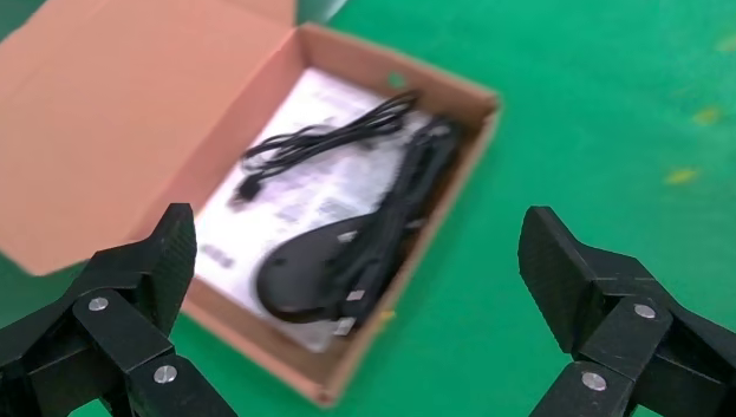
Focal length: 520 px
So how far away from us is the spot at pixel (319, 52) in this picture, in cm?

42.7 cm, roughly.

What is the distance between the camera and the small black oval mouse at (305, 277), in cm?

Estimated at 35.1 cm.

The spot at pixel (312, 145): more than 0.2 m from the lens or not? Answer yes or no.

Yes.

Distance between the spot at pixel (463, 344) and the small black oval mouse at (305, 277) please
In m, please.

~0.112 m

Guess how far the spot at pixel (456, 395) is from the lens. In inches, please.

I'd say 12.9 in.

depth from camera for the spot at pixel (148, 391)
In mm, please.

Looks like 83 mm.

